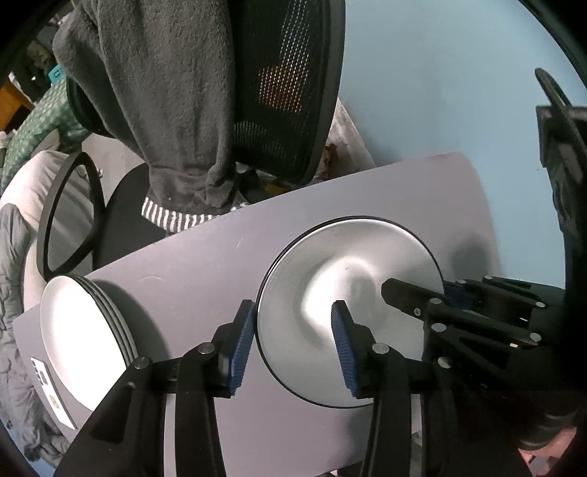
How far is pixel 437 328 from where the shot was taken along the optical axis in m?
0.08

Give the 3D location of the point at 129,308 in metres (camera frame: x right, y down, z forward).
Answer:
(-0.175, 0.065, 0.189)

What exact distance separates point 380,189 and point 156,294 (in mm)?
257

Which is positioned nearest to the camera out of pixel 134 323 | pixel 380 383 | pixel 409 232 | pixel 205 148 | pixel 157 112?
pixel 380 383

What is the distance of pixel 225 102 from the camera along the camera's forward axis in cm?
21.3

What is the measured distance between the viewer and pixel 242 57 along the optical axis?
0.530ft

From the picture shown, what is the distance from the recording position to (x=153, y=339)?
0.19 m

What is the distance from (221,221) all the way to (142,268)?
100mm

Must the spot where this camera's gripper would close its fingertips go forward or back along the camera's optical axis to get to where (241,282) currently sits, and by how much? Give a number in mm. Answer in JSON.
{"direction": "forward", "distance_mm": 73}

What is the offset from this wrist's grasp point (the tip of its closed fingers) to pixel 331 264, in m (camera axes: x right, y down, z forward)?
(0.027, -0.023, 0.020)

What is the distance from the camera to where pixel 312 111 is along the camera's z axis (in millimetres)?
171

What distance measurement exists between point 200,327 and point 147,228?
12.26 inches

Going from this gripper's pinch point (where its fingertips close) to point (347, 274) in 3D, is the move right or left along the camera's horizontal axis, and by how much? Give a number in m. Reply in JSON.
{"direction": "right", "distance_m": 0.038}

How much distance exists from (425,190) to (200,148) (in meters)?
0.32

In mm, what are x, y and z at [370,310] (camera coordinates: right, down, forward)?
(56, 45, 150)

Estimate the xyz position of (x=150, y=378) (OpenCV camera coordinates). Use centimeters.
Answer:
(-5.2, 4.8, 6.0)

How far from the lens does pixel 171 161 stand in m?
0.34

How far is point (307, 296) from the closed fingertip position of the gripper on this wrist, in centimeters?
2.2

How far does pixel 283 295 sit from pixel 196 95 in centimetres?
24.7

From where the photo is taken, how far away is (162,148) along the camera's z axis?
305 millimetres

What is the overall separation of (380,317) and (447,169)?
22.5 cm

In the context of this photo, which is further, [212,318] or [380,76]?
[380,76]

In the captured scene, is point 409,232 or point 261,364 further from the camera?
point 261,364

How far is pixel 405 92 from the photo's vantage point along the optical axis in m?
0.29

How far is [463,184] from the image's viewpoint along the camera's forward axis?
233 mm

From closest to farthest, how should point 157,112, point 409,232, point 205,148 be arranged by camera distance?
point 409,232 < point 157,112 < point 205,148

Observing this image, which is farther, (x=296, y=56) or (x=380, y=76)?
(x=380, y=76)
